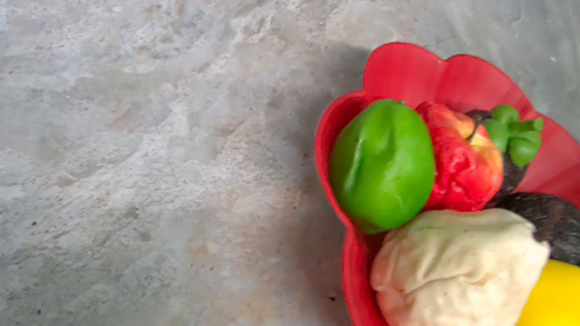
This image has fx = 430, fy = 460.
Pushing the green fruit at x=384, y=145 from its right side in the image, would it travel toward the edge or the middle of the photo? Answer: The middle.
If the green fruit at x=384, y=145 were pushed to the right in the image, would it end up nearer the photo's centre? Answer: No.
